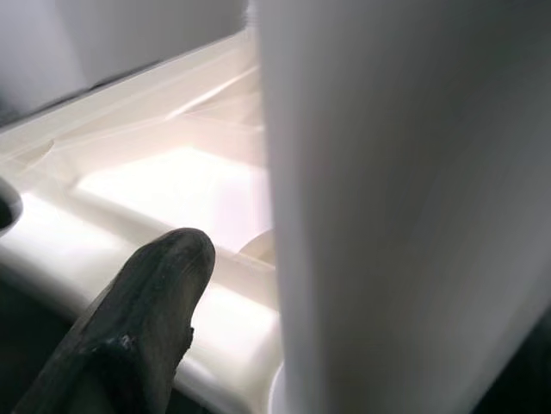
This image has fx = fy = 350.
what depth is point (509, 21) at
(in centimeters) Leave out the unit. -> 10.5
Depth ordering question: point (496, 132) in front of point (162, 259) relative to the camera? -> no
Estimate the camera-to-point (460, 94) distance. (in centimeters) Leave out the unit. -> 11.1
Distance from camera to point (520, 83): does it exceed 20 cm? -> no
